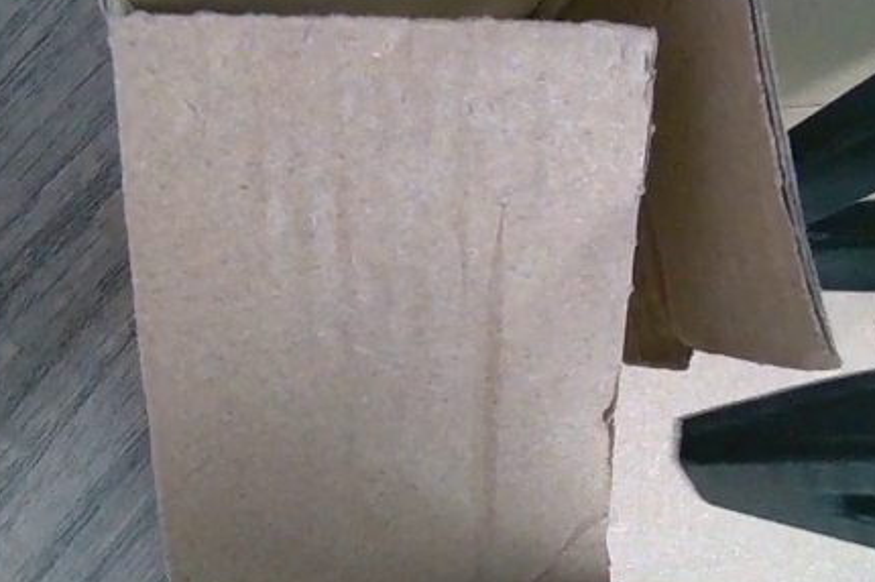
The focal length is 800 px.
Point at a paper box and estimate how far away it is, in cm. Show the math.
Position in the image: (410, 220)
Opposite edges: (147, 393), (822, 314)
Size in the image = √((822 − 147)² + (393 − 314)²) = 680 px
True size ≈ 6.4 cm
Depth = focal length × true size ÷ size in the image = 800 × 6.4 ÷ 680 = 7.5 cm
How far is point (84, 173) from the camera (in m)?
0.150
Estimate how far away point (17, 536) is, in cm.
15.6
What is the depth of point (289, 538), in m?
0.077
